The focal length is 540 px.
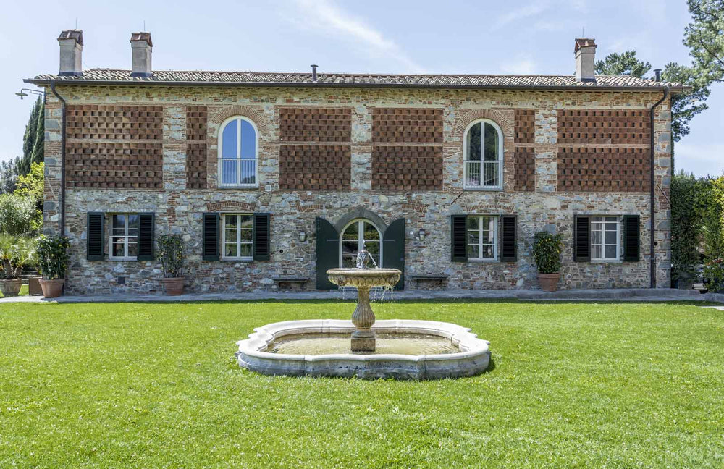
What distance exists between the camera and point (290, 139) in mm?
15945

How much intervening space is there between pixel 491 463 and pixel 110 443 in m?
2.73

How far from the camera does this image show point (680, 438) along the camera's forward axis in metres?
4.11

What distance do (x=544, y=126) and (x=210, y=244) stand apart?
10.4 metres

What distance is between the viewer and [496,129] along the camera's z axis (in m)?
16.3

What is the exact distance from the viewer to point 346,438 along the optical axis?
160 inches

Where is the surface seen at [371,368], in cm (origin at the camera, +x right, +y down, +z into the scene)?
(10, 143, 578)

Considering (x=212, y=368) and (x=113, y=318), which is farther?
(x=113, y=318)

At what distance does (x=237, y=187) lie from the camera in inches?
627

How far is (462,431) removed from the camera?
423 centimetres

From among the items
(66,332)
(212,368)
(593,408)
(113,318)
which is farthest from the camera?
(113,318)

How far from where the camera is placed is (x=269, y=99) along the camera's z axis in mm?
16016

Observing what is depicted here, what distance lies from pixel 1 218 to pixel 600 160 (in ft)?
73.6

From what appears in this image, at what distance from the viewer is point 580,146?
16.2m

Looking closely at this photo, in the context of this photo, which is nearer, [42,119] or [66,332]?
[66,332]

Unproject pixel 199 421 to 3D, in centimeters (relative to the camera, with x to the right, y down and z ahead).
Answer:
(-132, 152, 442)

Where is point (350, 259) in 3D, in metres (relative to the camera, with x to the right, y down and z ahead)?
(-0.35, 0.74, 16.14)

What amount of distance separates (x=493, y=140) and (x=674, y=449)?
524 inches

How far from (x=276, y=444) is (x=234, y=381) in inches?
68.2

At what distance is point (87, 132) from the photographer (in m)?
15.8

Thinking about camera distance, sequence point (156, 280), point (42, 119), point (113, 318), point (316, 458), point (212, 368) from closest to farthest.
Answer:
point (316, 458), point (212, 368), point (113, 318), point (156, 280), point (42, 119)

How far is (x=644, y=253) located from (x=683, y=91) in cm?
497

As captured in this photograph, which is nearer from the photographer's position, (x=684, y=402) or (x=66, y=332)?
(x=684, y=402)
